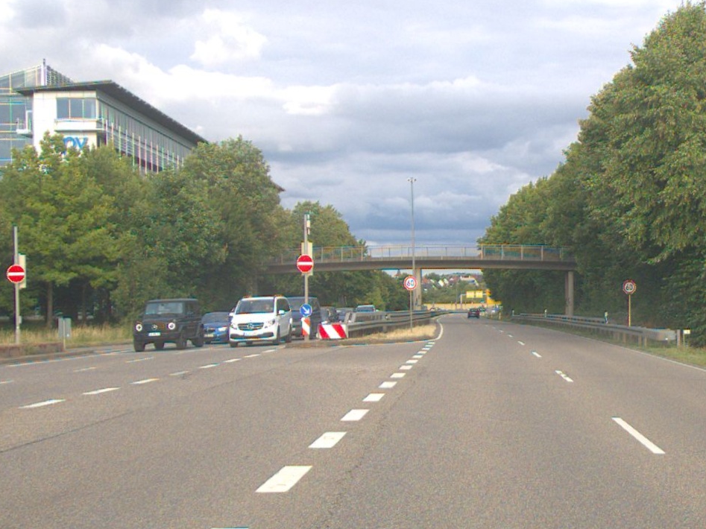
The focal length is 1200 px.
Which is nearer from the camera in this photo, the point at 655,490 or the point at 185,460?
the point at 655,490

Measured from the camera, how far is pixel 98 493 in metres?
10.1

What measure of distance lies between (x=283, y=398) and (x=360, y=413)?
10.8ft

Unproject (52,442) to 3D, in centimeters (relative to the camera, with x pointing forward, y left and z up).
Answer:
(1396, 334, -191)

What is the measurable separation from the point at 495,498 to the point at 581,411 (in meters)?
7.91

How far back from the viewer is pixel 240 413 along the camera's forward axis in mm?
17425

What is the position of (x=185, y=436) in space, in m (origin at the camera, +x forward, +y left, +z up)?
(14.33, 1.94, -1.92)

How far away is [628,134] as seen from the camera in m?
47.2

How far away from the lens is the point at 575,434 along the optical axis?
14.1 metres

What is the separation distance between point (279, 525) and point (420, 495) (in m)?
1.73

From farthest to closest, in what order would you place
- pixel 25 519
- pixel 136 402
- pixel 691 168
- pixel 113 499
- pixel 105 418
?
pixel 691 168
pixel 136 402
pixel 105 418
pixel 113 499
pixel 25 519

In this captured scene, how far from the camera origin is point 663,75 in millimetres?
47402

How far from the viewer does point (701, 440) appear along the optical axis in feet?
44.1

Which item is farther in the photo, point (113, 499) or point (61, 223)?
point (61, 223)

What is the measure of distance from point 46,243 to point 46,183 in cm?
385

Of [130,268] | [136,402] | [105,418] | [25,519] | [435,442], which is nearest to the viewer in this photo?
[25,519]

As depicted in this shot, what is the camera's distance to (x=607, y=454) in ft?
40.0

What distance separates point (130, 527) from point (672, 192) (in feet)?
128

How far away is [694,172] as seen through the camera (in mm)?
45028

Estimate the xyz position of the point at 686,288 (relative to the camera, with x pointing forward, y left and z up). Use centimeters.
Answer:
(4724, -1338, -90)

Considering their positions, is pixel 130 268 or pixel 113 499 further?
pixel 130 268

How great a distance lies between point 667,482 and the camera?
1019 cm

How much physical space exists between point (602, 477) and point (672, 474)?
0.73 metres
